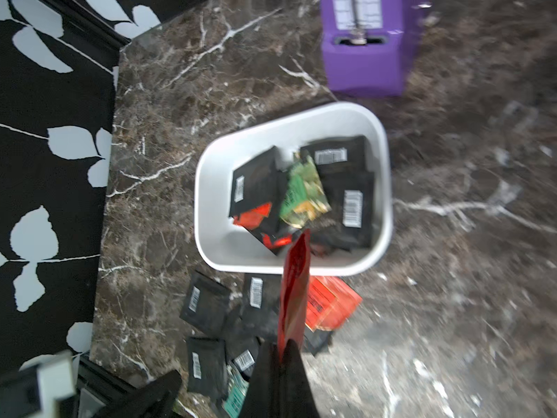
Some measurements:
> Which object, the storage box seen at (210, 217) or the purple box seen at (363, 68), has more distance to the camera?
storage box
> Depth to point (369, 338), please. Use inches.
10.6
> Point (109, 283): less than 11 inches from camera? Reply YES or NO.
NO
> is the camera less than 20 inches away from point (227, 329)
Reply YES or NO.
YES
